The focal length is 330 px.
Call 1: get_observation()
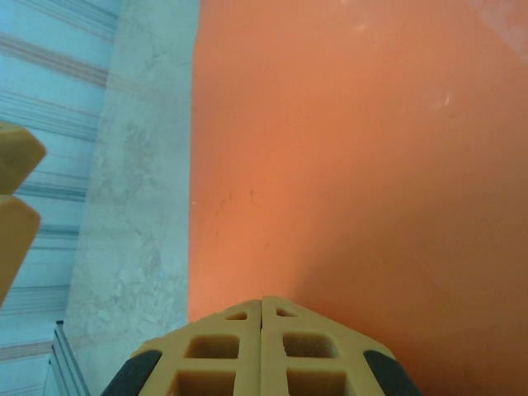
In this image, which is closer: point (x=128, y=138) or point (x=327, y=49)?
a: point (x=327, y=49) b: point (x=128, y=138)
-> a: point (x=327, y=49)
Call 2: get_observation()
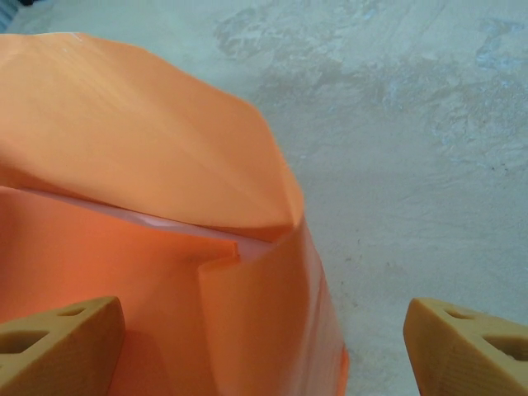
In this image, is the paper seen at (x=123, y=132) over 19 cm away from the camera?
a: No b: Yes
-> a: No
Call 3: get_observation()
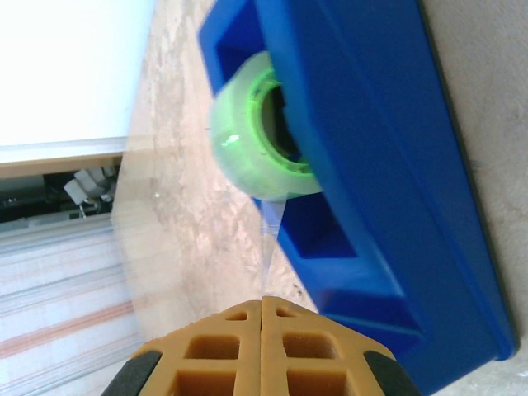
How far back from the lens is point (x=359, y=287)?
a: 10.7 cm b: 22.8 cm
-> a: 10.7 cm
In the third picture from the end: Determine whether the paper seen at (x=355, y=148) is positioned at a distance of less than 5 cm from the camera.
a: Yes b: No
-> b: No
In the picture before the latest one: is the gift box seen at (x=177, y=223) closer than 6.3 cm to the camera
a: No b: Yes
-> a: No
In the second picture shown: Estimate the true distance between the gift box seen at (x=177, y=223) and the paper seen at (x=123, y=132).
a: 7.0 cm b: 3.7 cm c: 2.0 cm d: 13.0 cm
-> b: 3.7 cm
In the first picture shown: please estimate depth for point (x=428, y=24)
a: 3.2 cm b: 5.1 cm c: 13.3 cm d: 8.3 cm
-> d: 8.3 cm
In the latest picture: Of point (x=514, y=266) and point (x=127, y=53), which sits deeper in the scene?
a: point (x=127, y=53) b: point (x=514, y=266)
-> a: point (x=127, y=53)
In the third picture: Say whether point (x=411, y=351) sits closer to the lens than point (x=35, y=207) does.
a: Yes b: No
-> a: Yes
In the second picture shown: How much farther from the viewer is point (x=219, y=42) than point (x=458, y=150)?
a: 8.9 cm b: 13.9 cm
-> b: 13.9 cm
